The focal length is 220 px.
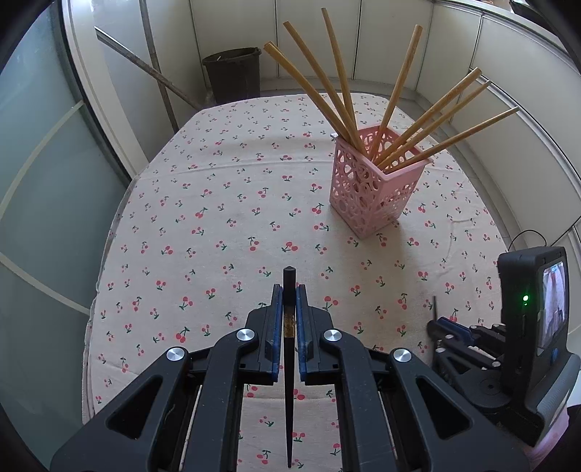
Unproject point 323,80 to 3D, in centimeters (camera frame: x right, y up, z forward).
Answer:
(2.5, 11.8, 13.7)

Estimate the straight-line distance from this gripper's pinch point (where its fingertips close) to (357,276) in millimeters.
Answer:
122

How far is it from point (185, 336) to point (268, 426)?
0.403 feet

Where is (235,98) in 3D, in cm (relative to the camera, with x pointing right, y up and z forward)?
(-23.6, 59.3, 80.8)

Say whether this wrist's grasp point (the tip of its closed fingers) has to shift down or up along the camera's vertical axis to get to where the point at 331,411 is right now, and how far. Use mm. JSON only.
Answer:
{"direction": "down", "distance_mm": 125}

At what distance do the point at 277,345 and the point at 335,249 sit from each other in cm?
17.7

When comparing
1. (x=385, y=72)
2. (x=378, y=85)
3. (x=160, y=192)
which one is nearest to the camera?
(x=160, y=192)

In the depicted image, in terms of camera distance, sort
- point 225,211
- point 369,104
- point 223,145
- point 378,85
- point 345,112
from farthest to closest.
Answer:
point 378,85 > point 369,104 > point 223,145 > point 225,211 > point 345,112

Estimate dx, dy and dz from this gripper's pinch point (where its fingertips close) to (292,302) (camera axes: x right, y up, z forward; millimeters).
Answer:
(1, 0, -14)

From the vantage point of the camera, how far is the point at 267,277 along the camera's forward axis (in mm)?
231

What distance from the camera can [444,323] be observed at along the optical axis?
0.587 ft

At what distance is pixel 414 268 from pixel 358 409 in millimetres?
224

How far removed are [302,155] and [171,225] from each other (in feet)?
0.717

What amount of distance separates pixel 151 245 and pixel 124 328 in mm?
113

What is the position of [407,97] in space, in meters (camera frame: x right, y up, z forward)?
(0.711, 0.850, 1.034)

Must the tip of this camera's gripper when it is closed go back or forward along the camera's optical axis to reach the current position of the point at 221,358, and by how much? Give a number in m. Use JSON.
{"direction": "back", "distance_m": 0.064}

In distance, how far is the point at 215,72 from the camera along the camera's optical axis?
698mm

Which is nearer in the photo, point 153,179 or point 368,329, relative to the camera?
point 368,329

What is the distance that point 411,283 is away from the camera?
8.73 inches

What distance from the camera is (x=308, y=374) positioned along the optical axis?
0.066m

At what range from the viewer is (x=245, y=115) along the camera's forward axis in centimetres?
40.1

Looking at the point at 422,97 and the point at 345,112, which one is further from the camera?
the point at 422,97

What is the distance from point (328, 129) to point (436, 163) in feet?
0.689

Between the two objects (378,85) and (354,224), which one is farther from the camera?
(378,85)

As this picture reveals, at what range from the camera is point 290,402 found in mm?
109

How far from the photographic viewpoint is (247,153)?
1.109ft

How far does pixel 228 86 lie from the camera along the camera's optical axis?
755 mm
